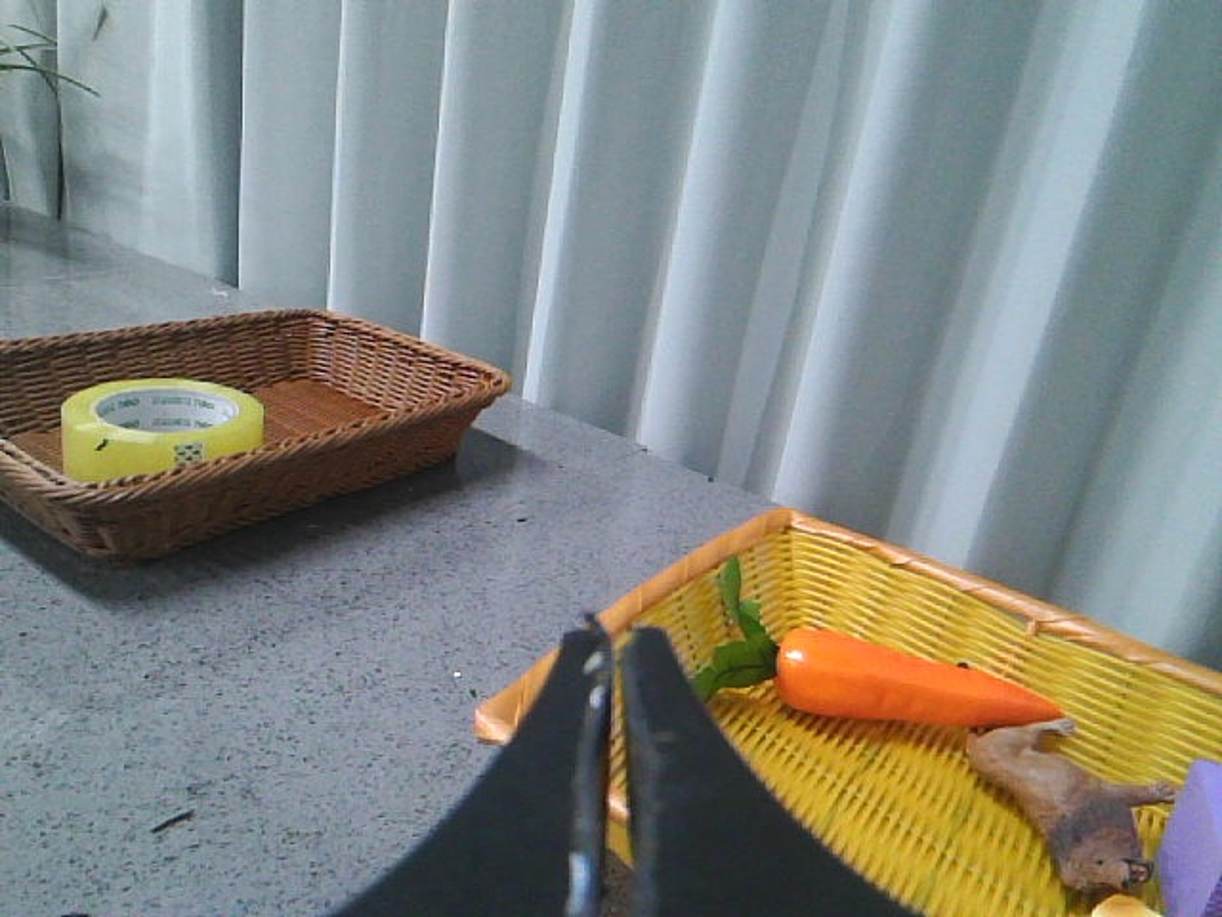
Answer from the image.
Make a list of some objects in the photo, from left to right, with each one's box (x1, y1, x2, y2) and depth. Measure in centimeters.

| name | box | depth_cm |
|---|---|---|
| brown wicker basket | [0, 309, 510, 560] | 76.0 |
| green plant | [0, 25, 97, 96] | 113.6 |
| yellow tape roll | [61, 378, 263, 481] | 52.8 |
| yellow basket | [475, 510, 1222, 917] | 42.6 |
| orange carrot | [693, 558, 1064, 728] | 45.8 |
| brown animal toy | [966, 718, 1174, 892] | 39.5 |

